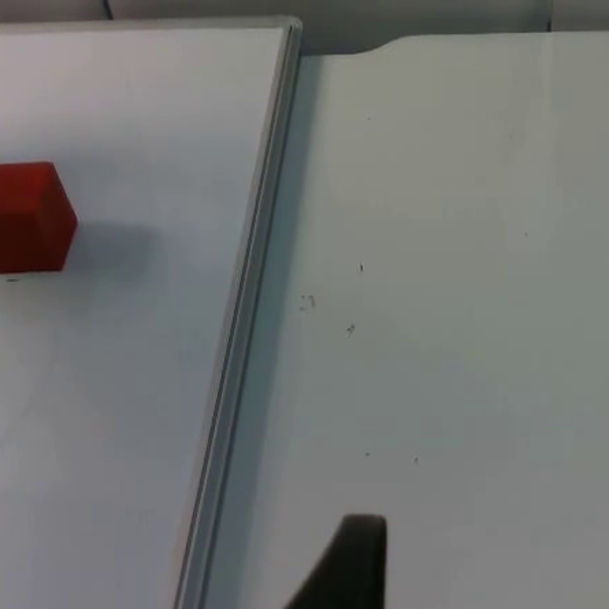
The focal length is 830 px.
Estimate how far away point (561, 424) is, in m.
0.459
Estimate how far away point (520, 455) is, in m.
0.448
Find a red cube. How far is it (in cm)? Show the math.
Position in the image: (26, 219)
Endpoints: (29, 163), (29, 271)
Apparent span = 271 - 163 = 108 px
Physical span ≈ 6.8 cm
Distance = focal length × physical span / apparent span = 830 × 6.8 / 108 = 52.3 cm
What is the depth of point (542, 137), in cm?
62.5
